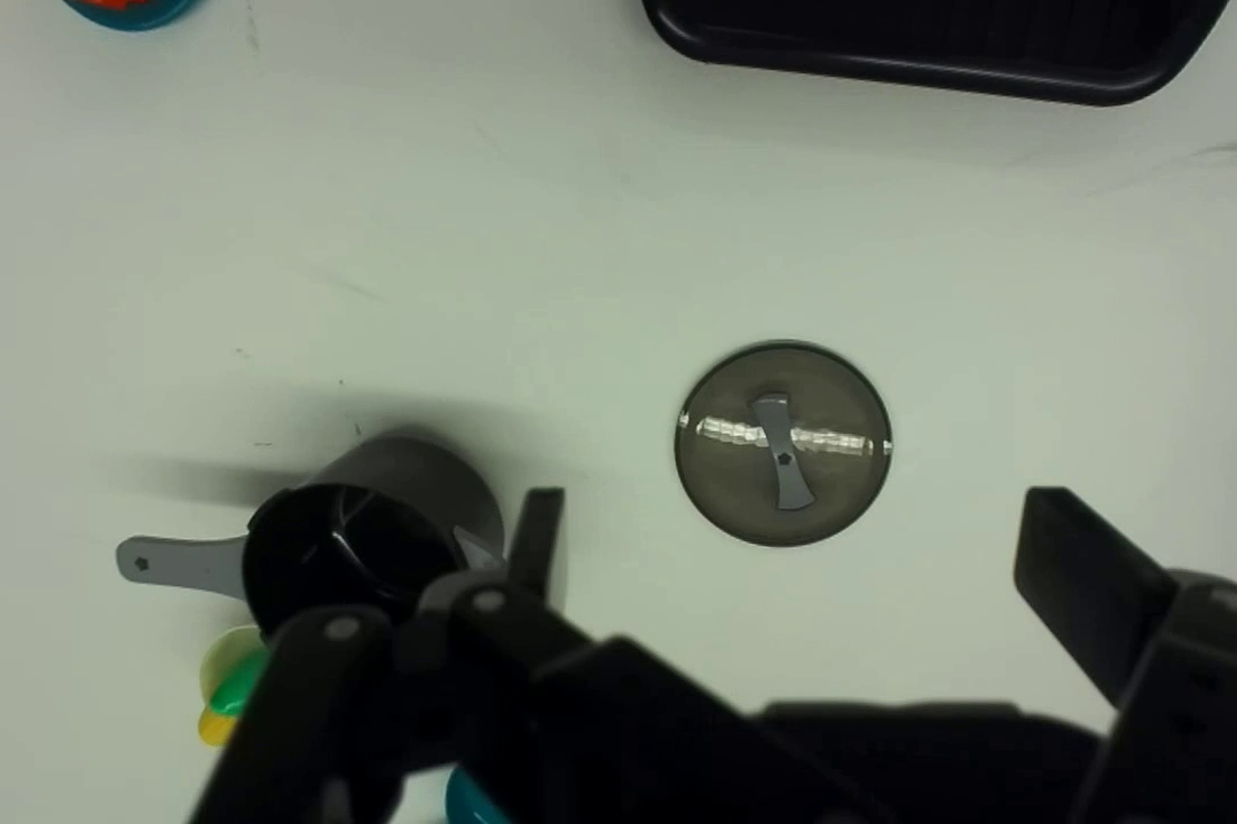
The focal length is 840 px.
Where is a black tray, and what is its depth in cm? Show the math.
Pixel: (896, 71)
Endpoints: (679, 53), (1195, 53)
Apparent size = 1195 − 679 = 516 px
Actual size ≈ 21.8 cm
Depth = focal length × actual size ÷ apparent size = 840 × 21.8 ÷ 516 = 35.5 cm
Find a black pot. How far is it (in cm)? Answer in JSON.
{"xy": [426, 476], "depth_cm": 41.7}
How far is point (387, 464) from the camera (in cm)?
41.6
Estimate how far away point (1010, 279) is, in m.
0.413
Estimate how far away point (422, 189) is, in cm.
42.9
